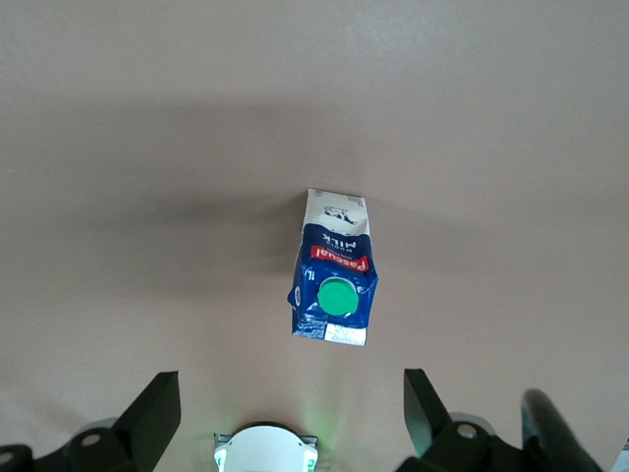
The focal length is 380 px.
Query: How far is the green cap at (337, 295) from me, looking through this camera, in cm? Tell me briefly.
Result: The camera is separated from the green cap at (337, 295) by 32.6 centimetres.
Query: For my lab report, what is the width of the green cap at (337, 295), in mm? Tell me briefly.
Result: Edge to edge, the green cap at (337, 295) spans 35 millimetres.
